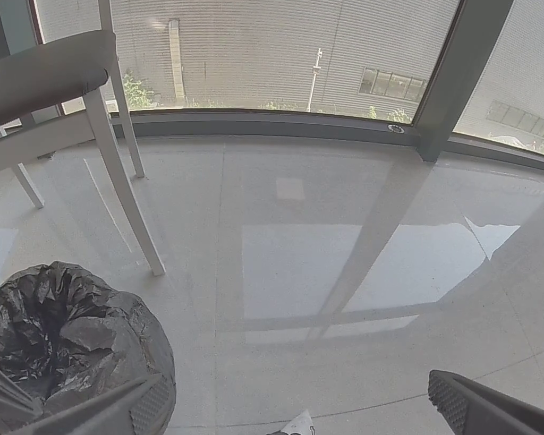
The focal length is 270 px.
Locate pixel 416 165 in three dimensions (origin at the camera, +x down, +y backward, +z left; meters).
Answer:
(-0.210, -0.981, -0.556)

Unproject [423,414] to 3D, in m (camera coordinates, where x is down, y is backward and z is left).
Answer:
(0.384, -0.410, -0.293)

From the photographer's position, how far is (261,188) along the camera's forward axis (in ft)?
2.673

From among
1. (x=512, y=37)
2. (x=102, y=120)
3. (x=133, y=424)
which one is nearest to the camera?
(x=133, y=424)

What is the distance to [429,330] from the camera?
21.10 inches

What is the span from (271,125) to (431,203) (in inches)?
24.47

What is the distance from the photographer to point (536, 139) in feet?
3.594

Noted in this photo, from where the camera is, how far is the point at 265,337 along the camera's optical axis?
520 mm

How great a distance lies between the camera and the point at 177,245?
2.163 ft

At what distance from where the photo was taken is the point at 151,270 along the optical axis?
0.608 metres

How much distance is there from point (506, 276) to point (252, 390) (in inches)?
30.89

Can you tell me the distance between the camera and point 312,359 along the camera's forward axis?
19.35 inches

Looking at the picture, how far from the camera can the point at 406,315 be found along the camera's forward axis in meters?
0.560

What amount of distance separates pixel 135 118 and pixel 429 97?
112.0cm

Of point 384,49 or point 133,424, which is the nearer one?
point 133,424

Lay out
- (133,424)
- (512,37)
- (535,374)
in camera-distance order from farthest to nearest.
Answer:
(512,37) > (535,374) > (133,424)

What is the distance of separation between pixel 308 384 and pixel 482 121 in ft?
4.327

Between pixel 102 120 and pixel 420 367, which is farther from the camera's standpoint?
pixel 420 367

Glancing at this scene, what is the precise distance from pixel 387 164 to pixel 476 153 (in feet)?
1.836

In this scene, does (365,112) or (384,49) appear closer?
(384,49)

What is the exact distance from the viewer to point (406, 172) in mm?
941

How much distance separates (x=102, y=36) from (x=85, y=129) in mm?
239

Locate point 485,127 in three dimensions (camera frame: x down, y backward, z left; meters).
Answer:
(-0.450, -1.057, -0.997)
